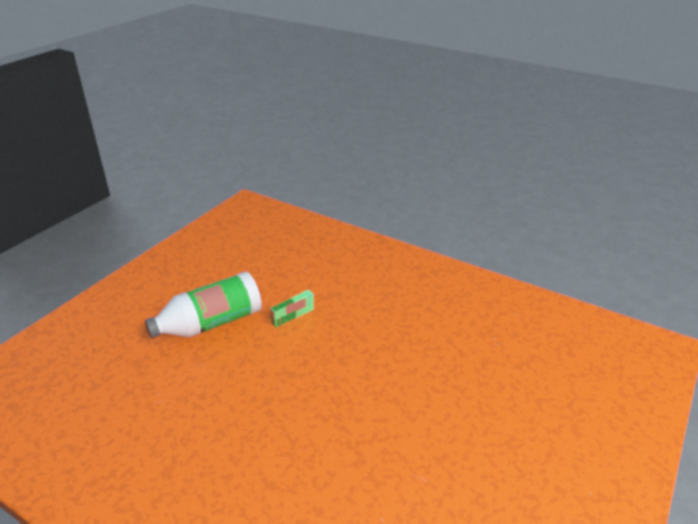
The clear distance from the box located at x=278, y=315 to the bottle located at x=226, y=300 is 0.8 inches.
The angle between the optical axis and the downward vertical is 54 degrees.
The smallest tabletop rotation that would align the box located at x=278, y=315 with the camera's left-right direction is 39 degrees.
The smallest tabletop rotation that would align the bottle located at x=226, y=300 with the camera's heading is 57 degrees.
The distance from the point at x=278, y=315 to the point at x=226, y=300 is 3.3 inches.
